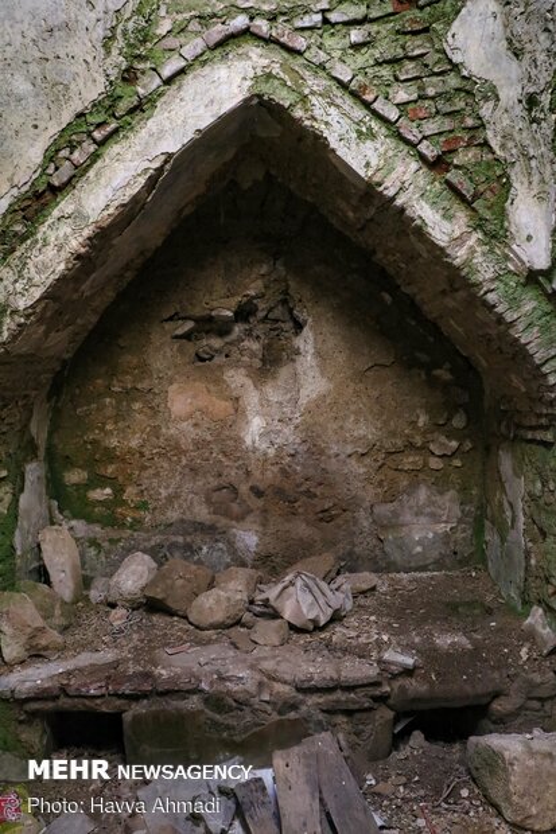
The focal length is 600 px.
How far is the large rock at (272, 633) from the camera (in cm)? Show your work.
Edge pixels: (249, 633), (289, 633)
Physical size ≈ 18.1 cm
Size in pixels = 289 - 249 = 40 px
Distance = focal length * physical size / size in pixels = 600 * 18.1 / 40 = 271.5 cm
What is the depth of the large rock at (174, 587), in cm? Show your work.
Edge pixels: (194, 563), (161, 611)
Physical size ≈ 28.6 cm
Size in pixels = sqrt((194 - 161)^2 + (611 - 563)^2) = 58 px
Distance = focal length * physical size / size in pixels = 600 * 28.6 / 58 = 295.9 cm
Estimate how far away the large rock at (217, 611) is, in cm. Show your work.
Edge pixels: (188, 609), (246, 608)
Physical size ≈ 27.6 cm
Size in pixels = sqrt((246 - 188)^2 + (609 - 608)^2) = 58 px
Distance = focal length * physical size / size in pixels = 600 * 27.6 / 58 = 285.5 cm
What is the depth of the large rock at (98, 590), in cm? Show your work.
Edge pixels: (98, 576), (98, 604)
Physical size ≈ 14.6 cm
Size in pixels = 604 - 576 = 28 px
Distance = focal length * physical size / size in pixels = 600 * 14.6 / 28 = 312.9 cm
